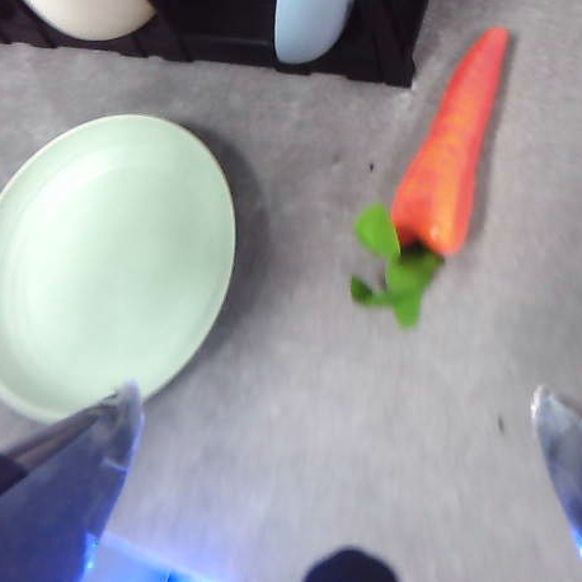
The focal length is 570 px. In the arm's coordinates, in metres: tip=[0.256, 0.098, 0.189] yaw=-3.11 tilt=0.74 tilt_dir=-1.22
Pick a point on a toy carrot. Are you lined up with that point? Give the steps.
Toy carrot: pixel (446, 167)
Going straight down, the gripper lands at: (433, 448)
Gap right in the picture ≈ 0.017 m
Gap up in the picture ≈ 0.140 m
Picture right, in the arm's axes = (cos(yaw), sin(yaw)) = (cos(-3.11), sin(-3.11)) = (-1.000, -0.032)
Picture up, in the arm's axes = (-sin(yaw), cos(yaw)) = (0.032, -1.000)
Move = gap right × picture right + gap up × picture up = 0.017 × (-1.000, -0.032) + 0.140 × (0.032, -1.000) = (-0.013, -0.141) m
Target = tip + move = (0.256, 0.098) + (-0.013, -0.141) = (0.243, -0.043) m
Distance to move = √((-0.013)² + (-0.141)²) = 0.142 m
Lined up (within 0.02 m)? 0.142 ≥ 0.02, so no
